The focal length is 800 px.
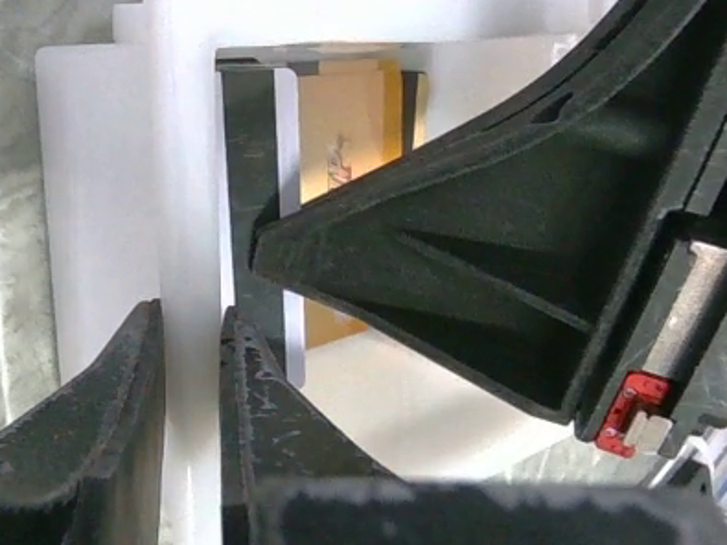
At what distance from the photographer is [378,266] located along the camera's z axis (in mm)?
189

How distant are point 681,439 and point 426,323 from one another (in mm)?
56

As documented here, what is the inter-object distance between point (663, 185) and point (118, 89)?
0.11m

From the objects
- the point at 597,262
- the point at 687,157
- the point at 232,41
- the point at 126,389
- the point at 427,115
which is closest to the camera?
the point at 126,389

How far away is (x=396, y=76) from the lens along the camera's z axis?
0.26 meters

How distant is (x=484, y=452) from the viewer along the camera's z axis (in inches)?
9.50

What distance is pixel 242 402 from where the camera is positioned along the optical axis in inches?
3.77

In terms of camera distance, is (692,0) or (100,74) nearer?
(692,0)

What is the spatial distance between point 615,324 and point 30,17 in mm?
148

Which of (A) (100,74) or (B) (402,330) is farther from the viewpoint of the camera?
(B) (402,330)

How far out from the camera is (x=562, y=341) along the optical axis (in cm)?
18.1

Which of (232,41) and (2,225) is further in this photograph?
(2,225)

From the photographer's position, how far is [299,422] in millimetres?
91

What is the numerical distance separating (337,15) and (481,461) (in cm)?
14.5

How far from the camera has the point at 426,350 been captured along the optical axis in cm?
18.7

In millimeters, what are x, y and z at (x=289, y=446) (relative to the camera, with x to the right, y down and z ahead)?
(-8, 18, 84)

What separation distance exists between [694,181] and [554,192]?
1.06 inches

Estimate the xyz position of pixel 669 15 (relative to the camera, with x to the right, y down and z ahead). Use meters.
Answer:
(0.053, -0.045, 0.146)

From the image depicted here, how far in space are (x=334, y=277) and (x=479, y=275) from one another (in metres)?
0.04

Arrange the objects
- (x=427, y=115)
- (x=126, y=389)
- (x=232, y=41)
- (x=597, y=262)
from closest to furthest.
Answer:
(x=126, y=389) → (x=232, y=41) → (x=597, y=262) → (x=427, y=115)

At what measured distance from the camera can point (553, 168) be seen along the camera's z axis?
169 mm

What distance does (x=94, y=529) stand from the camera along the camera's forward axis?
2.57 inches

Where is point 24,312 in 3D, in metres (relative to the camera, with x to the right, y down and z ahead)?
(-0.088, 0.010, 0.196)
